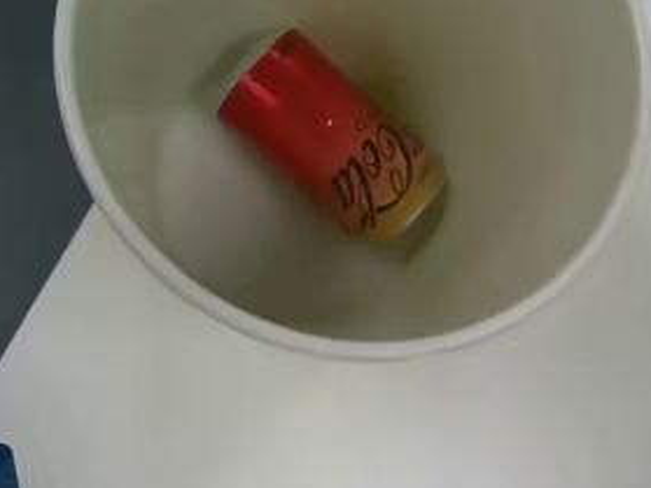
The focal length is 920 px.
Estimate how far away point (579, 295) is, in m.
0.574
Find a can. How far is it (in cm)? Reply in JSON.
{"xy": [334, 143], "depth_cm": 46.8}
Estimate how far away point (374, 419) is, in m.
0.531
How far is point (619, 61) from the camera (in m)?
0.348
